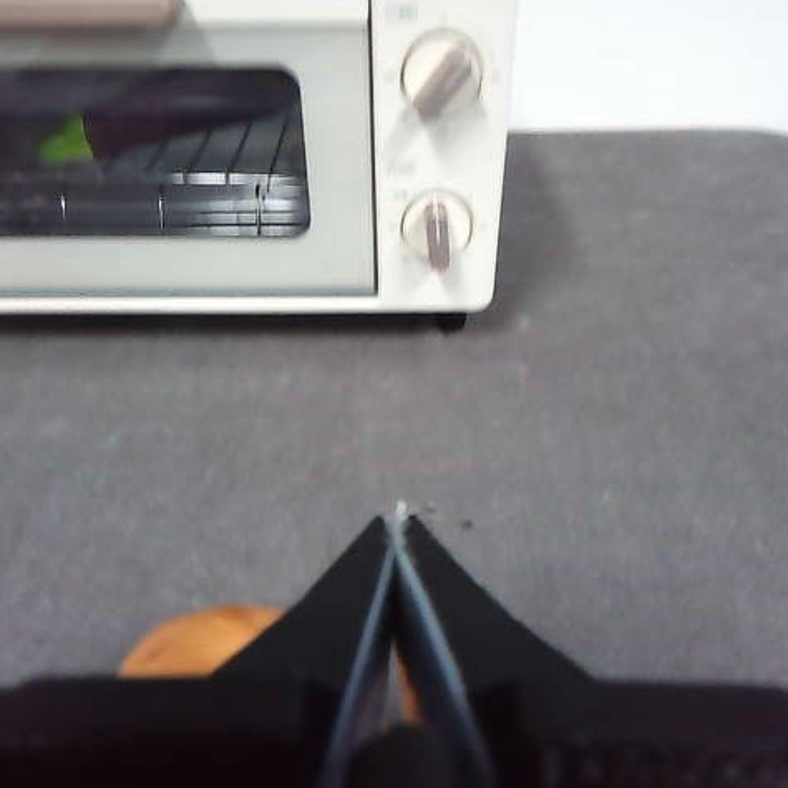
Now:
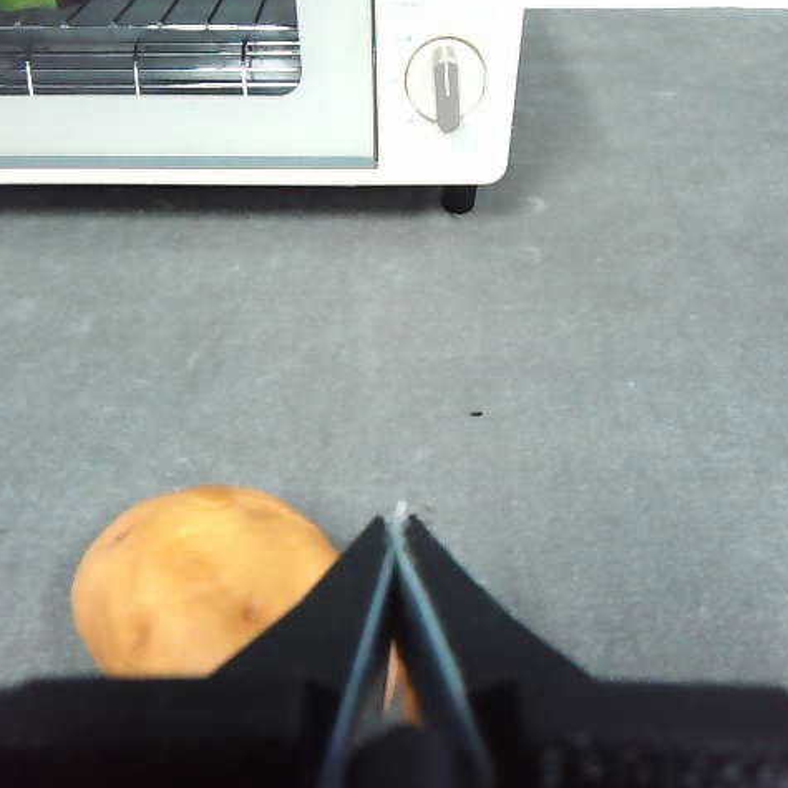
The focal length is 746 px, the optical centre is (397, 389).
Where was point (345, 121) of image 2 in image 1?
[348, 257]
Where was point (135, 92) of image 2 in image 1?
[158, 231]
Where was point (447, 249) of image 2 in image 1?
[440, 366]
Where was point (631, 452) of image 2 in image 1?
[607, 562]
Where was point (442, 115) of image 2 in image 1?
[434, 256]
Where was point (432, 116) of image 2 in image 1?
[425, 256]
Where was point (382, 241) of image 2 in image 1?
[381, 359]
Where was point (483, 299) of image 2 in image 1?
[473, 414]
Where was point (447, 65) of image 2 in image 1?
[438, 214]
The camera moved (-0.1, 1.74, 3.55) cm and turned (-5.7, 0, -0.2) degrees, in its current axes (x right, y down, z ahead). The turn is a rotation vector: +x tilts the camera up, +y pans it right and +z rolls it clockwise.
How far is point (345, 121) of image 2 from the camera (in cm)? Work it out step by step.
Match in image 1: (348, 257)
Lens distortion: small
With the camera's turn undone = (348, 257) rotated by (5.7, 0, 0.2) degrees = (347, 179)
Disparity in y = 179 - 121 = 58 px
Pixels from centre = 179 - 389 = -210 px
Depth = (focal length * move down - pixels from centre * move ahead) / disparity = (746 * 1.74 - (-210) * 3.55) / 58 = (1298.04 - (-745.5)) / 58 = 2043.54 / 58 = 35.2 cm
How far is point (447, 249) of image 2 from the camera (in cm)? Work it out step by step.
Match in image 1: (440, 366)
Lens distortion: small
With the camera's turn undone = (440, 366) rotated by (5.7, 0, 0.2) degrees = (441, 291)
Disparity in y = 291 - 249 = 42 px
Pixels from centre = 291 - 389 = -98 px
Depth = (focal length * move down - pixels from centre * move ahead) / disparity = (746 * 1.74 - (-98) * 3.55) / 42 = (1298.04 - (-347.9)) / 42 = 1645.94 / 42 = 39.2 cm
